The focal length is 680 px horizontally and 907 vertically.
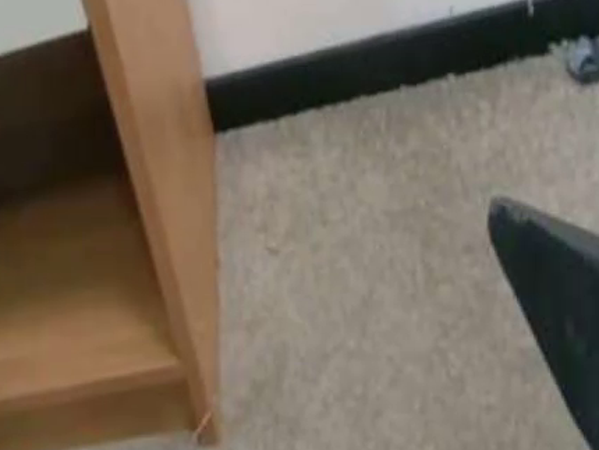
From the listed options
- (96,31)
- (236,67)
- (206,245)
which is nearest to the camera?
(96,31)

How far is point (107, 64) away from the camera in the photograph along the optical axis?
0.39m

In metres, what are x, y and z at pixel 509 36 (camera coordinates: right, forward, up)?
(0.225, 0.778, 0.156)

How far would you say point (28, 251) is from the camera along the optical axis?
60.4cm

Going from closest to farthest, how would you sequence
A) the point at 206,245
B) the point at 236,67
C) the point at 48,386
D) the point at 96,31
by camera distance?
the point at 96,31, the point at 48,386, the point at 206,245, the point at 236,67

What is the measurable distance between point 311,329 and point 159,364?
14.8cm

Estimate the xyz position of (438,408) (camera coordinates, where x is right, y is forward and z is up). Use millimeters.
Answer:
(103, 548, -105)

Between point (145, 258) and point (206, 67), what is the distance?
8.95 inches

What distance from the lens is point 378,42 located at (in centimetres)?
76.0

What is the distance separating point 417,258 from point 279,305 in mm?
129

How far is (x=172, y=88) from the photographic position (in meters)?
0.55

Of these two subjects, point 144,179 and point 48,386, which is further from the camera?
point 48,386

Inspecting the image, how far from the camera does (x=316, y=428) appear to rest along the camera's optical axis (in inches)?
21.50

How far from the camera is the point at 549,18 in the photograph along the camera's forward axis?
77.4cm

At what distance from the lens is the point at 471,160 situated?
2.326 feet

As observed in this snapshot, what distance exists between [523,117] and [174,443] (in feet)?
1.45

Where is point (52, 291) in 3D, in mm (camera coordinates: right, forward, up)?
(-217, 570, -45)

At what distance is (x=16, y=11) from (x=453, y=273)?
41.6cm

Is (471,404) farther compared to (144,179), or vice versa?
(471,404)

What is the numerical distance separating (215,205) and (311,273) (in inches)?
4.84

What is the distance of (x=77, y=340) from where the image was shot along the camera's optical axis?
533 mm

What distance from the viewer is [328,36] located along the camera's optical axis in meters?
0.75
